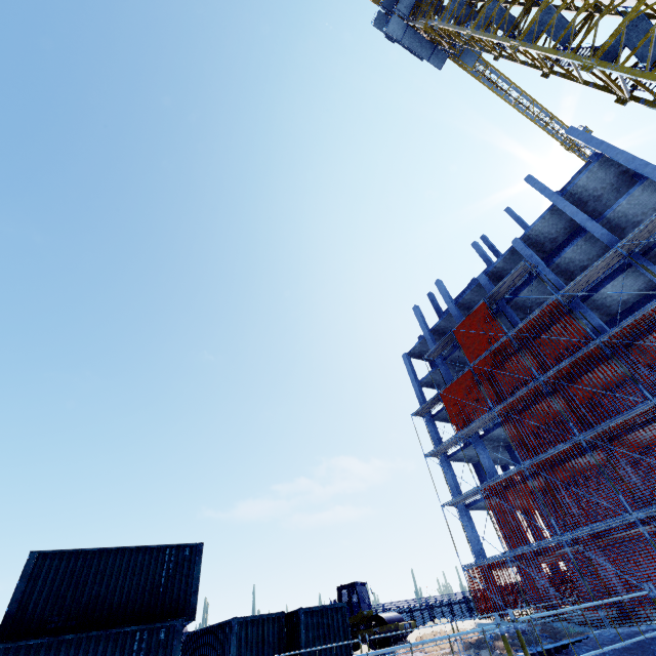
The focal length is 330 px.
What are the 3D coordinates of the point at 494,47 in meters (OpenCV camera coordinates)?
(9.94, -16.73, 19.58)

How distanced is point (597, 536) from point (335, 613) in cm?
1395

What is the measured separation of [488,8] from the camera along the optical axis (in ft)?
58.3

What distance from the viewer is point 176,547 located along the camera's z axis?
1397 cm

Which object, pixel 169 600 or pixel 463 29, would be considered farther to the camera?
pixel 463 29

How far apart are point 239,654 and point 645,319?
25539 mm

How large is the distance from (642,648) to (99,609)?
67.1 ft

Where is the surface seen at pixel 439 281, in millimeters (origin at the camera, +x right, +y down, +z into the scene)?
(11867, -4977, 35000)

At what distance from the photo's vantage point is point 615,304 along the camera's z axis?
22781 mm

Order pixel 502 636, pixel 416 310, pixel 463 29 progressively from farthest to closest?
1. pixel 416 310
2. pixel 463 29
3. pixel 502 636

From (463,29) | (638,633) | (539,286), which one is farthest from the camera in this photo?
(539,286)

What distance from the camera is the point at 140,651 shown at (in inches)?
422

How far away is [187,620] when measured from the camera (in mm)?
12633

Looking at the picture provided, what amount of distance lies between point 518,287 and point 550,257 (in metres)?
3.61

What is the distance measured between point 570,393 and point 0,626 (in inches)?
1146

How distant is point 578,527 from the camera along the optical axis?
17.8 metres

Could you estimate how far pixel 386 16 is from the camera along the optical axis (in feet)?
92.4

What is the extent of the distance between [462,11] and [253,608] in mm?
87958

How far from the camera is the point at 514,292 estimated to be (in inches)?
1237

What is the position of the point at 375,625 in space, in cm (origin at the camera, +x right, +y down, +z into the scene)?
(261, 1628, 1794)

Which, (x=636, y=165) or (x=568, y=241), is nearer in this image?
(x=636, y=165)

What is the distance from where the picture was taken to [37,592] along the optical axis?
11.5m

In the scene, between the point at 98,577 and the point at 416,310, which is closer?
the point at 98,577
